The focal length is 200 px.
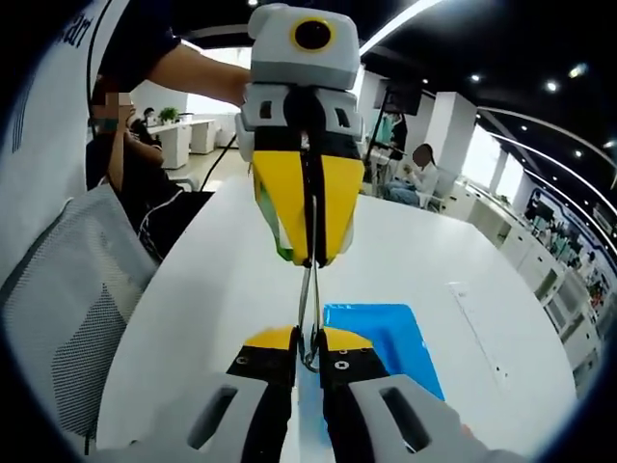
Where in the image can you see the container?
(378, 333)

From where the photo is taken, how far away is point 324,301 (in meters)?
0.295

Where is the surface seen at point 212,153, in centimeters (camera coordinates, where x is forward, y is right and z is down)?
(355.8, -198.2, -167.3)

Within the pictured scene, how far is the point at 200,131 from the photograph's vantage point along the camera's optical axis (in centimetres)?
312.8

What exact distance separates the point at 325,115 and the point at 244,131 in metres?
0.050

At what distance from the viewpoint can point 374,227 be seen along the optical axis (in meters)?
0.535

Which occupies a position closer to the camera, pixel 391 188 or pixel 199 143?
pixel 391 188

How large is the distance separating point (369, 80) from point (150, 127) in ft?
13.274

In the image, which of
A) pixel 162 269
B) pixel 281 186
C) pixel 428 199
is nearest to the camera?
pixel 281 186

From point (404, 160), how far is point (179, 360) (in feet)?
8.651

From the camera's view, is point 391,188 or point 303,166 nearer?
point 303,166

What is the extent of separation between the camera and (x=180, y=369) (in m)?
0.155

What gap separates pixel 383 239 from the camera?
0.487m

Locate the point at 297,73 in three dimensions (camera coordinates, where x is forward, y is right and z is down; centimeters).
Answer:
(10.8, -0.9, -11.2)

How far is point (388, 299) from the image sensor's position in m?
0.320

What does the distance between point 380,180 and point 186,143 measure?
3063 millimetres

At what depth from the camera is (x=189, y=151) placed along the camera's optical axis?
333.0cm

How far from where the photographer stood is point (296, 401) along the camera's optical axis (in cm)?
16.3
